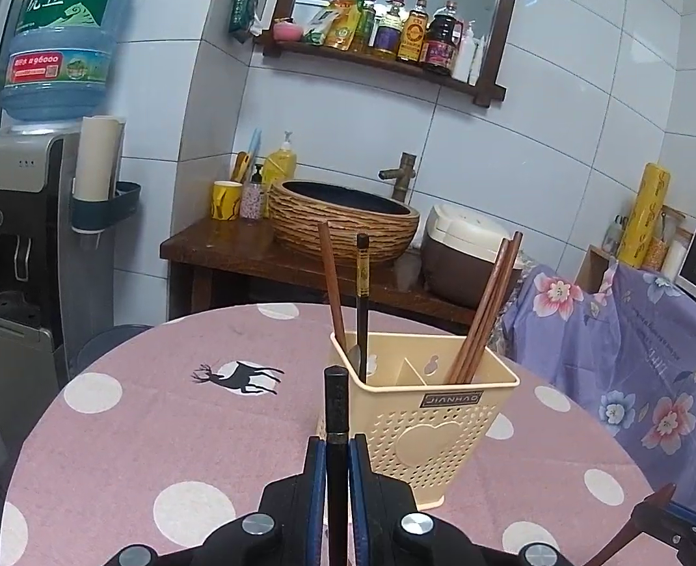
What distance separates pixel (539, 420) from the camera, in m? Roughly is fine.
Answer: About 0.51 meters from the camera.
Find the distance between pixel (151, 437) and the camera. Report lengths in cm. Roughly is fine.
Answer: About 33 centimeters from the camera.
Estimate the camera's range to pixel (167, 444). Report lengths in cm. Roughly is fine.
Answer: Roughly 33 centimeters.
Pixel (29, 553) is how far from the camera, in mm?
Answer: Depth: 174 millimeters.
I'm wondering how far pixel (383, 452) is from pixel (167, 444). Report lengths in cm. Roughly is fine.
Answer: Close to 21 centimeters.
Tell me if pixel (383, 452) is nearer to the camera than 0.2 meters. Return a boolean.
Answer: false
